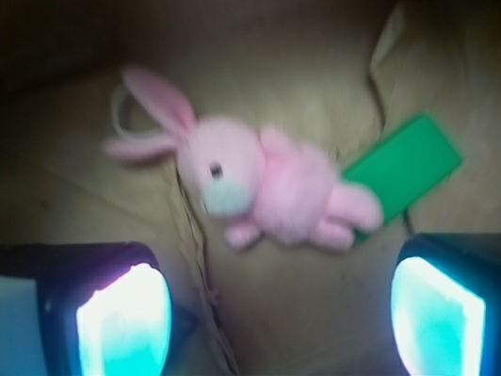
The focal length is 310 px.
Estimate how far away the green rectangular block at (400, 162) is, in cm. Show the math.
Physical span: about 3.1 cm
Endpoints: (383, 141), (425, 193)
Span in pixels = sqrt((425 - 383)^2 + (193 - 141)^2) = 67 px
Distance = focal length * physical span / span in pixels = 310 * 3.1 / 67 = 14.3 cm
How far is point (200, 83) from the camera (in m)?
0.15
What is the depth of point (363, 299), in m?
0.16
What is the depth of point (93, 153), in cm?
14.0
